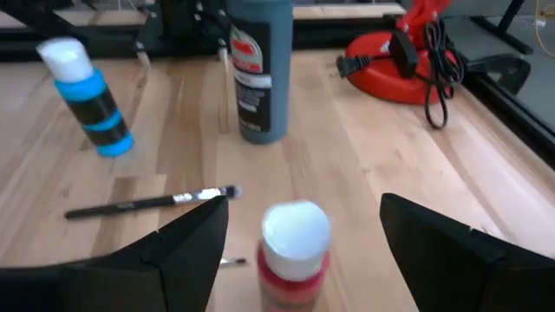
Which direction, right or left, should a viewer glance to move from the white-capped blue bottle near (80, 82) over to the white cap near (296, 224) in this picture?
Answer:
Right.
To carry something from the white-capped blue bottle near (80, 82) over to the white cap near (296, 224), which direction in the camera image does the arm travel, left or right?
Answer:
Right.
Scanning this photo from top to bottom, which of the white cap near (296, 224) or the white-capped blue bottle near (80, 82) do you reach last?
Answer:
The white cap.
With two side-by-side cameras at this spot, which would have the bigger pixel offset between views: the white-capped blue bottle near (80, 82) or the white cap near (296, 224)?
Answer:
The white cap.
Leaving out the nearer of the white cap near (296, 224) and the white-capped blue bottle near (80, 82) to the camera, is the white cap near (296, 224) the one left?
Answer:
No.
